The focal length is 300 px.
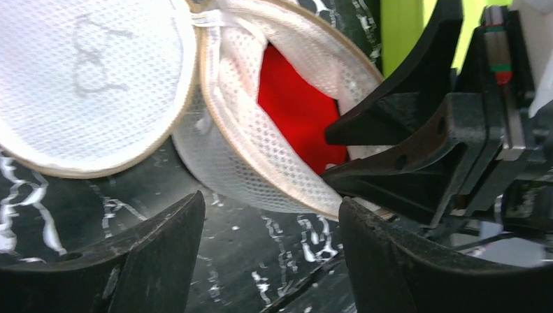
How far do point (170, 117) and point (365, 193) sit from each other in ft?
0.468

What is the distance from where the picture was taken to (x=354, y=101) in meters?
0.234

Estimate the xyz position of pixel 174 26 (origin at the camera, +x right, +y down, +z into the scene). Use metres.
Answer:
(-0.066, -0.084, 0.194)

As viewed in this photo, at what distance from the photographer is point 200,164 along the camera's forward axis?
244mm

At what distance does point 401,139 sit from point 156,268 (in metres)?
0.184

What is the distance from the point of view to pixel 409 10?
0.334 m

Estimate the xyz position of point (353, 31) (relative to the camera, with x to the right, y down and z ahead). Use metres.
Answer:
(0.093, -0.152, 0.369)

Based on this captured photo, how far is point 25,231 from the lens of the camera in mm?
216

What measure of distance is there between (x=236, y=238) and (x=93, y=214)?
0.128 m

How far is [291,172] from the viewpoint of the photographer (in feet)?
0.620

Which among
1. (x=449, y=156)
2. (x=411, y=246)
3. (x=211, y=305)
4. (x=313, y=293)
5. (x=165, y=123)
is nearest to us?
(x=411, y=246)

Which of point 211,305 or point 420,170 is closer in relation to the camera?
point 420,170

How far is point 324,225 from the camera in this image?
13.85 inches

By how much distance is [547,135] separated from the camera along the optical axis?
5.00 inches

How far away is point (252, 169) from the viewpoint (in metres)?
0.182

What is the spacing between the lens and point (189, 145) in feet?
0.793

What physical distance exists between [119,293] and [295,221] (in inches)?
10.65

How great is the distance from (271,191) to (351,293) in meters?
0.250

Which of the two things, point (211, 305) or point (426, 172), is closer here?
point (426, 172)

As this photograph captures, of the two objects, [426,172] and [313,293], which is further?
[313,293]

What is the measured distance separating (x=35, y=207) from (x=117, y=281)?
0.207 meters

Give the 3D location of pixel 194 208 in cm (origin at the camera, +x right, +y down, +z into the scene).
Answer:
(-3.6, 2.3, 13.3)

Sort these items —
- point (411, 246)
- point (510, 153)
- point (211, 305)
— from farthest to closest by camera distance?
1. point (211, 305)
2. point (510, 153)
3. point (411, 246)
